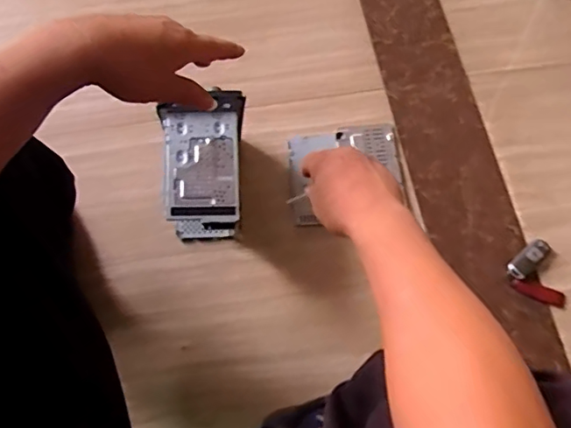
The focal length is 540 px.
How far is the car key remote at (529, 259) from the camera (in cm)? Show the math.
Edges: (511, 278), (547, 242)
Physical span ≈ 7.6 cm
Span in pixels = sqrt((547 - 511)^2 + (278 - 242)^2) = 51 px
Distance = focal length * physical span / span in pixels = 540 * 7.6 / 51 = 80.5 cm
